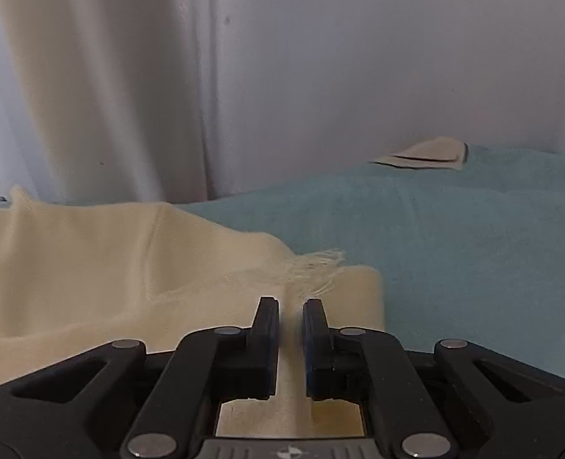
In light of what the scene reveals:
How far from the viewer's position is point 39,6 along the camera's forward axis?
10.98 inches

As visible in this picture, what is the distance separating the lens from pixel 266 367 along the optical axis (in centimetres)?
9.2

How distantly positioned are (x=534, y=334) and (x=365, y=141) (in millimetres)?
258

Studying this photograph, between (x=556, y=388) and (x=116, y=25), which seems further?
(x=116, y=25)

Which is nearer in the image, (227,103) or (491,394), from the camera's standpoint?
(491,394)

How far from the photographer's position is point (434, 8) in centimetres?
33.9

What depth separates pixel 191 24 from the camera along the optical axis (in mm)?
343

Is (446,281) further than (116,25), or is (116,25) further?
(116,25)

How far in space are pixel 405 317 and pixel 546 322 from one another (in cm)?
6.9

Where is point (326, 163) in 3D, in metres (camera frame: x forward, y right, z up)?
(0.419, 0.040, 0.060)

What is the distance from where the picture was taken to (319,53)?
362 mm

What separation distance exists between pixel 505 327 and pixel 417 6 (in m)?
0.270

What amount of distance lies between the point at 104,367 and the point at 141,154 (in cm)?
32.3

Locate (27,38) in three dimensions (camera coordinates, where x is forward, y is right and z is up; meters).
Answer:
(0.291, -0.194, 0.141)

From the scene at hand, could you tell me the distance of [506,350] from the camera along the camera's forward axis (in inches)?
7.29

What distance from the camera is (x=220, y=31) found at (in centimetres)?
34.7

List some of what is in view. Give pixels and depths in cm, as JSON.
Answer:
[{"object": "garment", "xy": [35, 275], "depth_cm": 24.5}]

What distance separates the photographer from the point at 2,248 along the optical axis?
0.833ft
